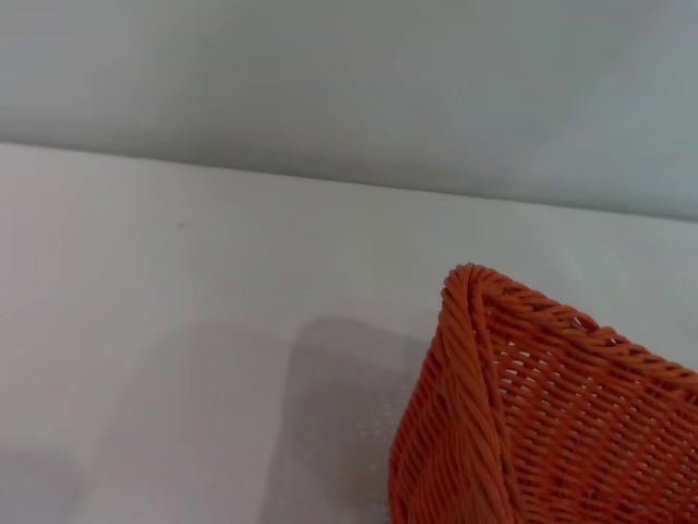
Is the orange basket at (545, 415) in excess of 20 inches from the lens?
No.

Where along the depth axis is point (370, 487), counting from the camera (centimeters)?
29.9 centimeters.

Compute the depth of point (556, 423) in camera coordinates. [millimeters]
304 millimeters.

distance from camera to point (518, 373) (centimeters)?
29.7 centimeters.

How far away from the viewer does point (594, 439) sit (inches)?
12.1 inches.

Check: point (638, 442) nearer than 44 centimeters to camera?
Yes.

